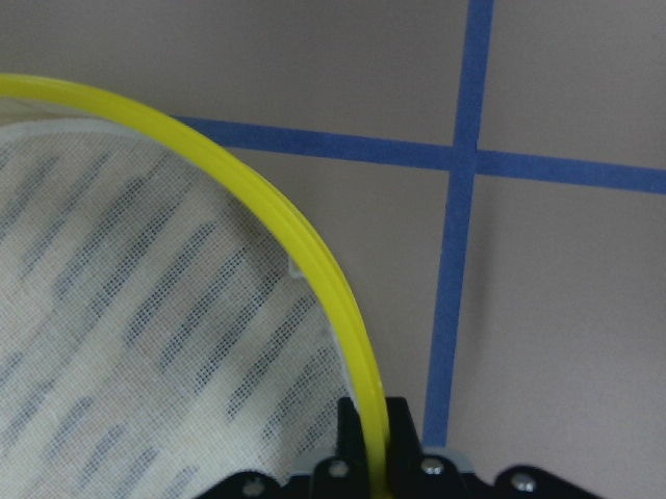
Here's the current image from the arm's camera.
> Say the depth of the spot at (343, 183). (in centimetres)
Approximately 19.1 centimetres.
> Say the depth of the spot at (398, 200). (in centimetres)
Approximately 19.1 centimetres.
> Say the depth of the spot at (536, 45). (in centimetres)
Approximately 19.0 centimetres.
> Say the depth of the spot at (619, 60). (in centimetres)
Approximately 19.1 centimetres.
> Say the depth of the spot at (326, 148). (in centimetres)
Approximately 19.1 centimetres.
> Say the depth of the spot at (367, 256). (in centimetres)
Approximately 19.2 centimetres.
